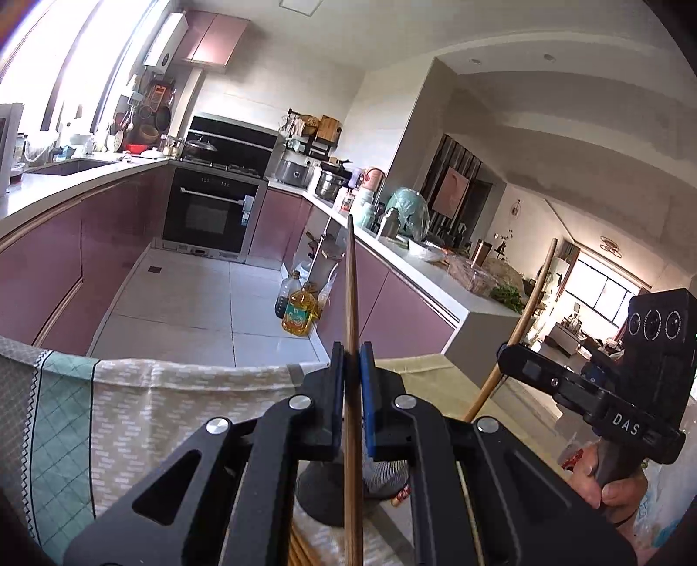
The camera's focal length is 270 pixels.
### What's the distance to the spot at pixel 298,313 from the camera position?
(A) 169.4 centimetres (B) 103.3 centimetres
A

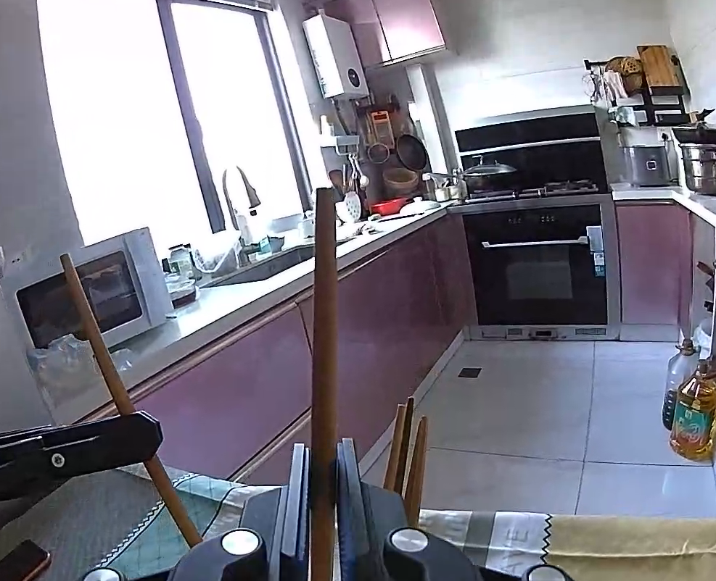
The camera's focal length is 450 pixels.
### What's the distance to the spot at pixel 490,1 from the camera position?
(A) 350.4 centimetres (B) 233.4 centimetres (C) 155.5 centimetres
B

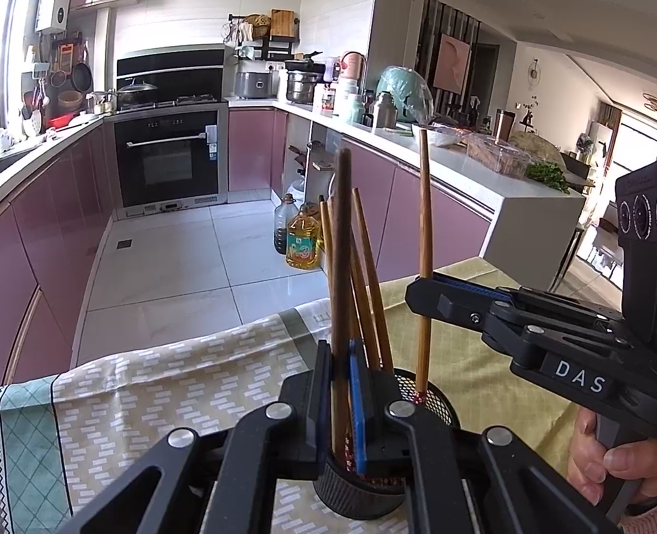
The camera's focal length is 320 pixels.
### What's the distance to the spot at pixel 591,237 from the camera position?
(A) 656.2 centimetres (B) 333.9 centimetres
B

